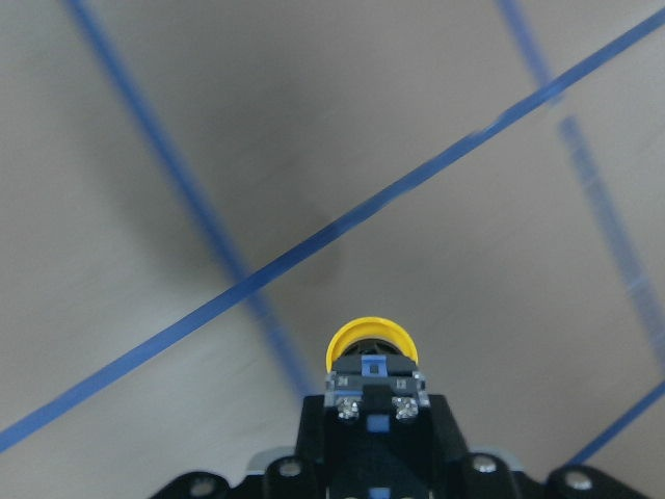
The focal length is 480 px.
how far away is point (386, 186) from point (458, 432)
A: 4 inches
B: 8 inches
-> B: 8 inches
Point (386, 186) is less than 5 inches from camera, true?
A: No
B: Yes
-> A: No
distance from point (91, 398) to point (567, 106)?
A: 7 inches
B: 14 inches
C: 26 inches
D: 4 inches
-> B: 14 inches
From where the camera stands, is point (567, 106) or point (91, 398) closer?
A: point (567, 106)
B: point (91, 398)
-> B: point (91, 398)
